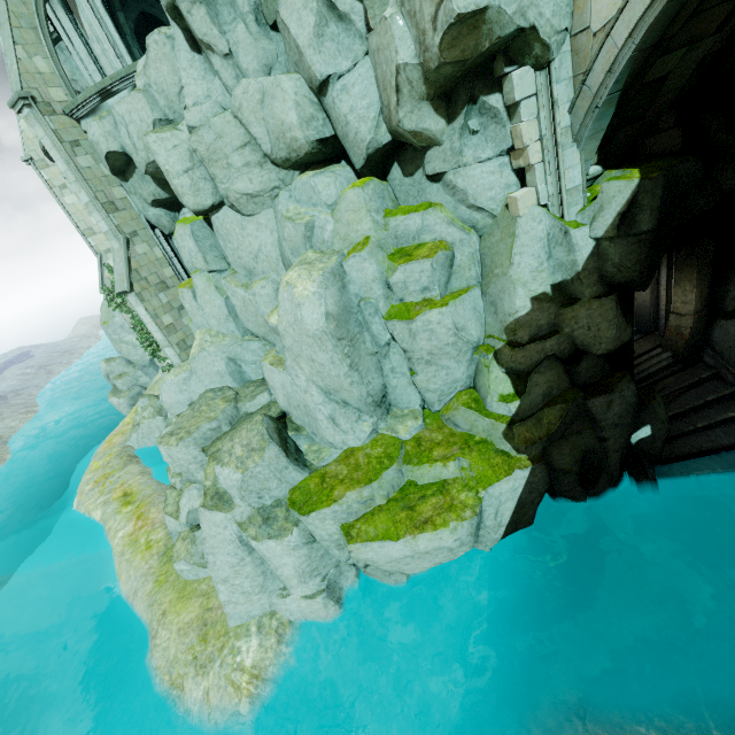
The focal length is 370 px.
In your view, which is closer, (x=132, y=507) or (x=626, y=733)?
(x=626, y=733)

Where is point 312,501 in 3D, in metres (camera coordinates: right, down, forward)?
(-1.41, 3.46, 9.52)

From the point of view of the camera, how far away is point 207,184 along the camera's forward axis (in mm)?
11617

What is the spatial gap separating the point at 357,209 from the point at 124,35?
19796mm

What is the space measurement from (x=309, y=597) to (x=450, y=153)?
11.8m

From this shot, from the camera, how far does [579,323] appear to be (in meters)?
8.92

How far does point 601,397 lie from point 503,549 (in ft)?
16.9

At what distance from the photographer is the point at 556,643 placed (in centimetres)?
838

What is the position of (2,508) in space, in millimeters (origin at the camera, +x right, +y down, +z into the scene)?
(-26417, 10192, 26625)

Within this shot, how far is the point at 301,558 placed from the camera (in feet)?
31.3

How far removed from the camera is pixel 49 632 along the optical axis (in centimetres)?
1438

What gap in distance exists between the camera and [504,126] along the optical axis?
776 centimetres

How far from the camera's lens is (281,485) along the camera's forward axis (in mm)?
10047

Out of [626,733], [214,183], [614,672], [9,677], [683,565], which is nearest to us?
[626,733]

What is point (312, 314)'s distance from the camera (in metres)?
9.05

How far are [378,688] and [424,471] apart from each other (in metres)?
5.26

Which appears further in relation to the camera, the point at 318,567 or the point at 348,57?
the point at 318,567

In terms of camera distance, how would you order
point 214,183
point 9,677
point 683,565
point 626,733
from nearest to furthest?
point 626,733, point 683,565, point 214,183, point 9,677

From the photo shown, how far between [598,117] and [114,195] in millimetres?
15972

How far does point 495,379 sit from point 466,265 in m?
3.10

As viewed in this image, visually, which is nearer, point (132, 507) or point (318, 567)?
point (318, 567)

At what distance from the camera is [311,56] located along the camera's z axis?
8.31 metres

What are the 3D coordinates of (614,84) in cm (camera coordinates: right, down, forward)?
(441, -504, 654)
